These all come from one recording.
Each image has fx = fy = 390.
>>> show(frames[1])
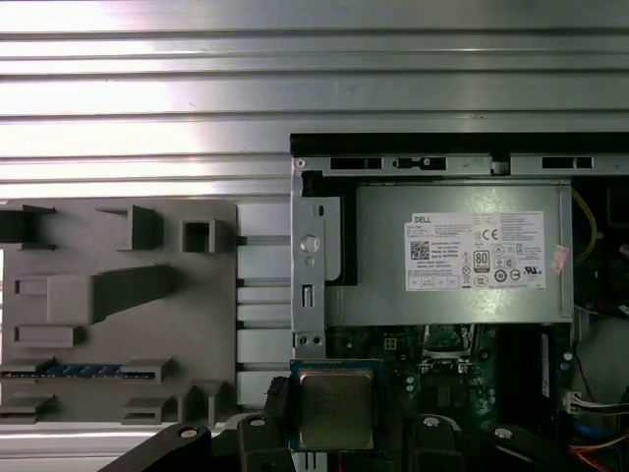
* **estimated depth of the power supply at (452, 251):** 21.3 centimeters
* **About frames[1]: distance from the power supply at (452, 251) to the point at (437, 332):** 16.5 centimeters
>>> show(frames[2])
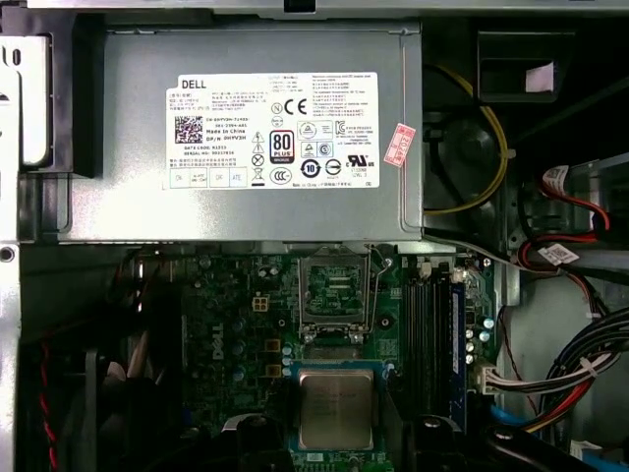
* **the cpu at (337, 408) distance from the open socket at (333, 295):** 13.3 centimeters
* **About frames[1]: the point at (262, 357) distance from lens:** 37.0 centimeters
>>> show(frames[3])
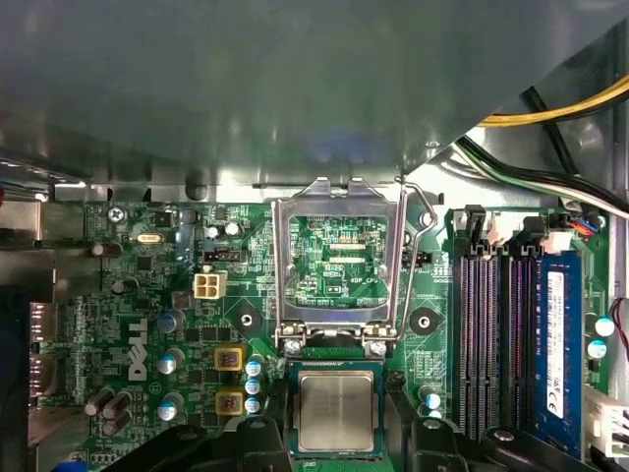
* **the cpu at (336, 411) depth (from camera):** 15.3 centimeters
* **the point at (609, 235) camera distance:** 16.8 centimeters
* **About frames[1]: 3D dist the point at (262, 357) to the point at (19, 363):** 21.3 centimeters
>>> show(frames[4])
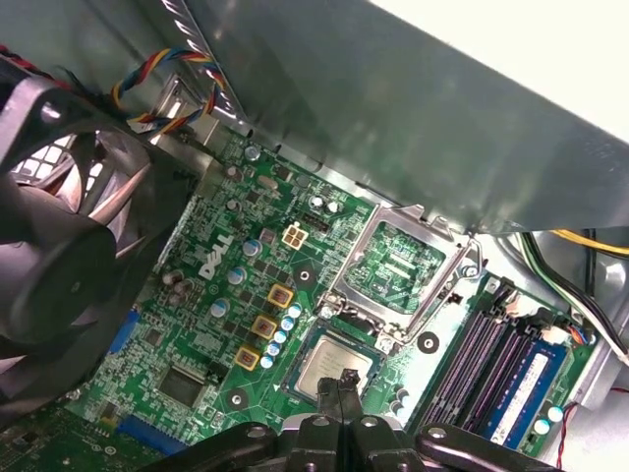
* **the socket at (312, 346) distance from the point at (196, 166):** 10.6 centimeters
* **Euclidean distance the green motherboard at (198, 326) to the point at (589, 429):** 22.9 centimeters
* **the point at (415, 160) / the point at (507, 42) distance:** 6.7 centimeters
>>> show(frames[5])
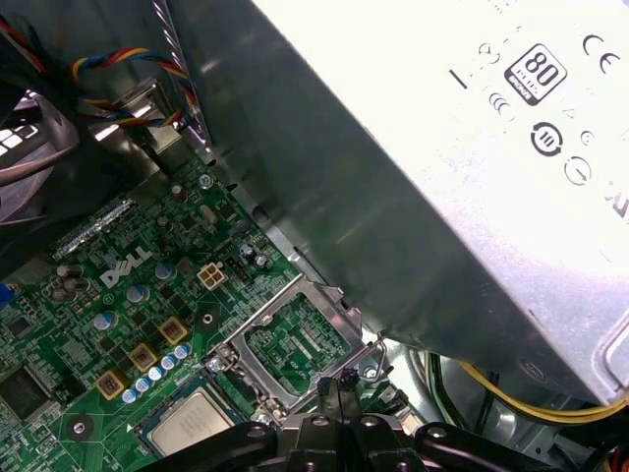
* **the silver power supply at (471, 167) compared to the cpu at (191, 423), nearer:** The silver power supply
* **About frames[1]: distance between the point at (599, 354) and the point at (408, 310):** 28.0 centimeters
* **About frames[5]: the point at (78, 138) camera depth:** 11.8 centimeters
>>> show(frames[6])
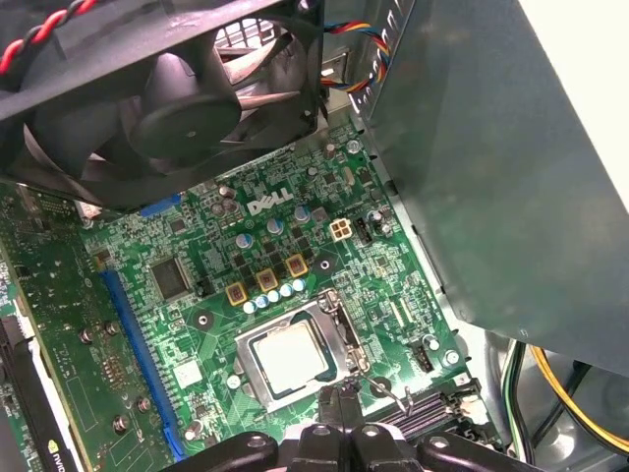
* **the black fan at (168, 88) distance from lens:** 11.0 centimeters
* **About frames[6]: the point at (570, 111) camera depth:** 8.6 centimeters
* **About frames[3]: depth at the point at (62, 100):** 7.2 centimeters
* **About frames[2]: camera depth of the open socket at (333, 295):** 28.3 centimeters
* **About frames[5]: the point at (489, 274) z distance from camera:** 6.8 centimeters
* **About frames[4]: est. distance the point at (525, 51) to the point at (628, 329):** 21.7 centimeters
